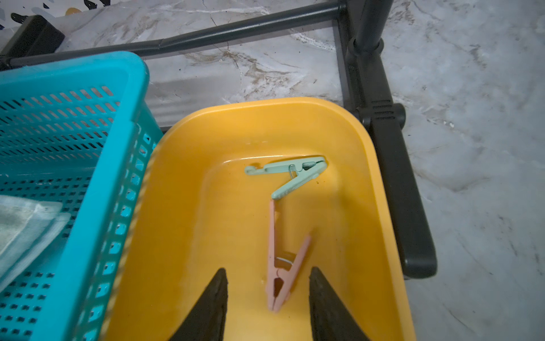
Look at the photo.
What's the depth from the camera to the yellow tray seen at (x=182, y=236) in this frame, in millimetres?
168 millimeters
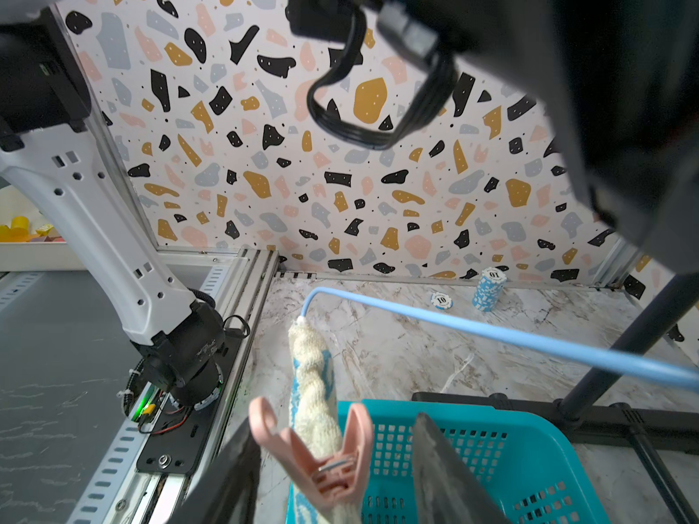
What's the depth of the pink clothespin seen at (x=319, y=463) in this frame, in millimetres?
104 millimeters
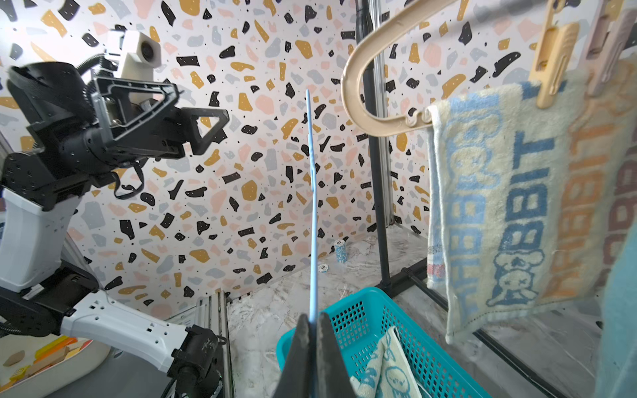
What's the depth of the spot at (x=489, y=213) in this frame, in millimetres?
280 millimeters
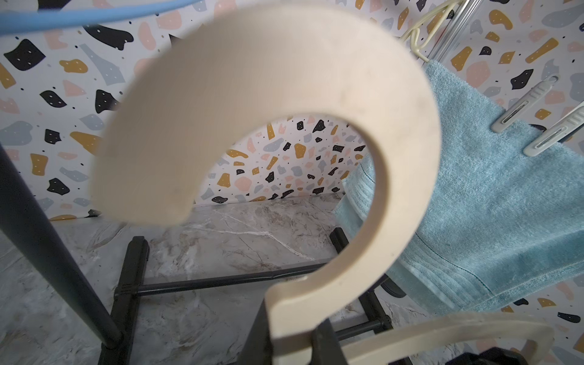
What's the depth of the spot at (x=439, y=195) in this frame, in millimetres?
312 millimeters
